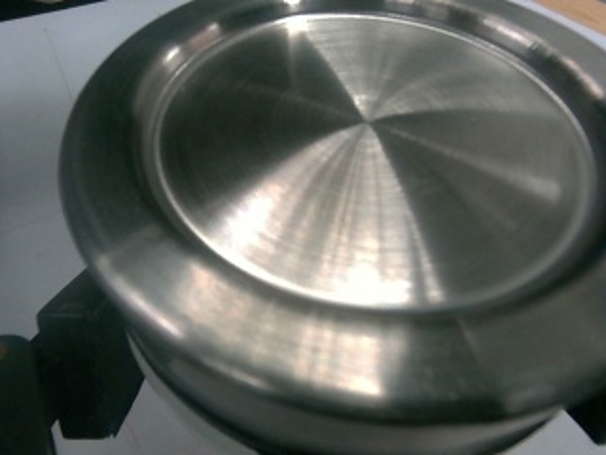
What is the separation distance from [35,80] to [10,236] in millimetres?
151

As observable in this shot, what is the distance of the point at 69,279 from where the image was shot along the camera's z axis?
0.651 feet

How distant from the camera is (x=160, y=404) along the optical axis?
164 mm

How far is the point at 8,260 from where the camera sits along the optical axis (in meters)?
0.206

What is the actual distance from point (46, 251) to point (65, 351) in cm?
17.0

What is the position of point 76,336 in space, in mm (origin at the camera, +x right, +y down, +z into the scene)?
(-38, 18, 67)

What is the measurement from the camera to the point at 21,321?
186 mm

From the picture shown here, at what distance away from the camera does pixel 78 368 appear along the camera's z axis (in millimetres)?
67

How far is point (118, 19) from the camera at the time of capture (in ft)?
1.172

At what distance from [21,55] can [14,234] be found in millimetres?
190

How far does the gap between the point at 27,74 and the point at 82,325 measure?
324 millimetres

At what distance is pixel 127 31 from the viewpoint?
0.346m

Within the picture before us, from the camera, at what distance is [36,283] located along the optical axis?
0.648ft

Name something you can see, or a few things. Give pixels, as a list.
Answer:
- lid (374, 190)

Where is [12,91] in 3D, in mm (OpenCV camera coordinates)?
(-213, -99, 294)
